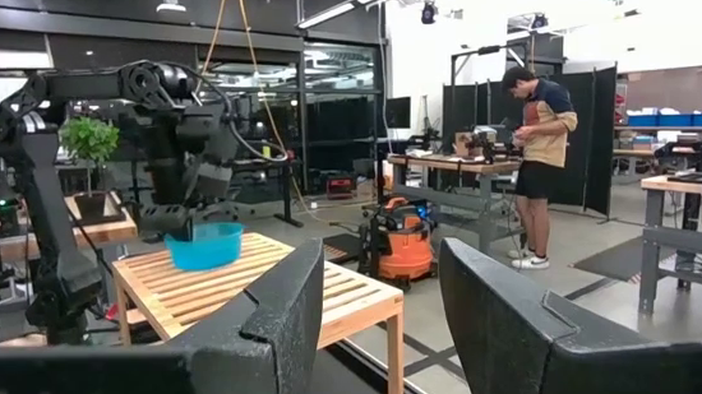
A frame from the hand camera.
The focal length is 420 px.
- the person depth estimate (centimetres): 296
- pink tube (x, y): pink tube not found
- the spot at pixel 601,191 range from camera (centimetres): 454
